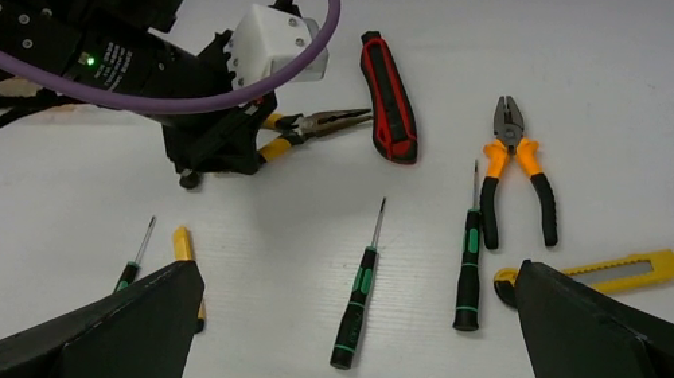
In the direction the gripper is pointing, how far off is the yellow utility knife located at x=647, y=268?
12.7 centimetres.

Looking at the image, is the yellow utility knife located at x=647, y=268 situated on the gripper's left or right?
Right.

how far from the orange-handled pliers located at x=510, y=143 are the gripper tips right now
32.3 centimetres.

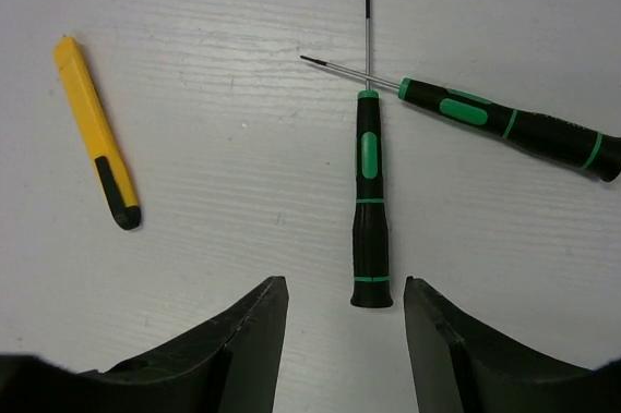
In the direction the gripper is pointing, how far off is the screwdriver located at x=576, y=146?
5.6 centimetres.

Looking at the image, is the yellow utility knife located at x=76, y=81 situated on the gripper's left or right?
Left.

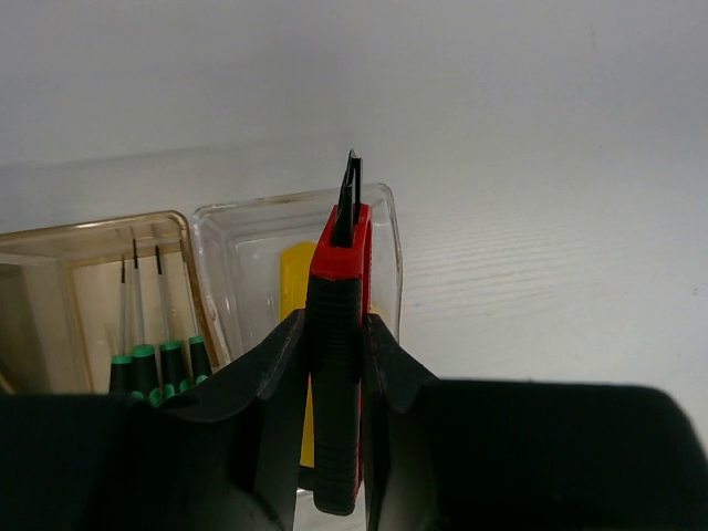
In the direction the gripper is pointing, how far off is the amber bin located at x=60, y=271?
4.9 centimetres.

Looking at the image, is the thin screwdriver located at x=175, y=382 situated on the gripper's left or right?
Left.

